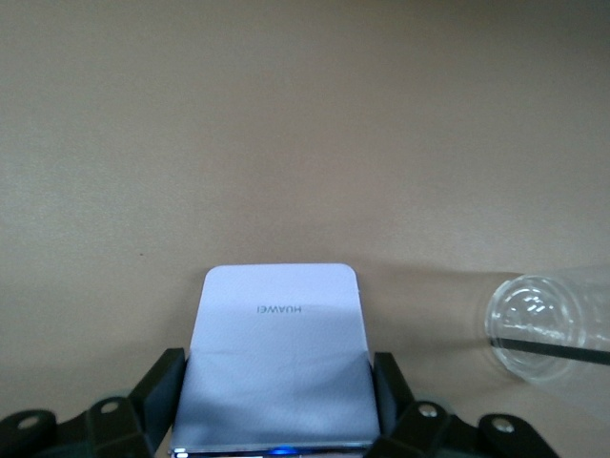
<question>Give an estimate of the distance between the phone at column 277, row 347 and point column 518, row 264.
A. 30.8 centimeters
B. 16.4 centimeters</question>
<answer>B</answer>
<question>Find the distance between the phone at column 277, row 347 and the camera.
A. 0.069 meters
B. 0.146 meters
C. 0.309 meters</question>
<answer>B</answer>
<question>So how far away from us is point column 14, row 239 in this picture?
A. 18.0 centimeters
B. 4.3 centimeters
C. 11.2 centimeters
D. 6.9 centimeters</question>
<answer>A</answer>
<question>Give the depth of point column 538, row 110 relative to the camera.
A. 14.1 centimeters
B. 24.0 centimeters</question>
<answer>B</answer>
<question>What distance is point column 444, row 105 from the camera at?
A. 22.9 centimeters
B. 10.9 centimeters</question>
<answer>A</answer>
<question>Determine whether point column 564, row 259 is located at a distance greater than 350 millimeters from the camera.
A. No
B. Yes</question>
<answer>A</answer>
